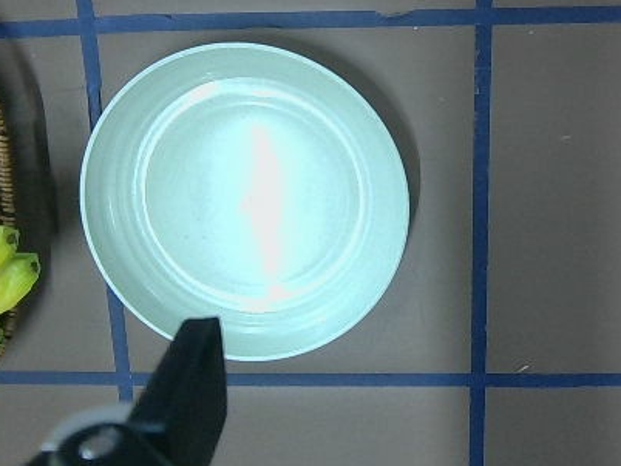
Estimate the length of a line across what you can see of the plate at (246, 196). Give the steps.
Real size ≈ 19.7 cm
Edge pixels: (88, 147), (400, 253)
Size in the image = √((400 − 88)² + (253 − 147)²) = 330 px
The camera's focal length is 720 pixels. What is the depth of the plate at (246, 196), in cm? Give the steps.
Distance = focal length × real size ÷ size in the image = 720 × 19.7 ÷ 330 = 43.0 cm
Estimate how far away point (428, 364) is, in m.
0.481
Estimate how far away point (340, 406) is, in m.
0.491
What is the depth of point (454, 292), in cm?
46.8
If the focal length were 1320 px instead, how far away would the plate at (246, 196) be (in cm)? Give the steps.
Distance = focal length × real size ÷ size in the image = 1320 × 19.7 ÷ 330 = 78.8 cm
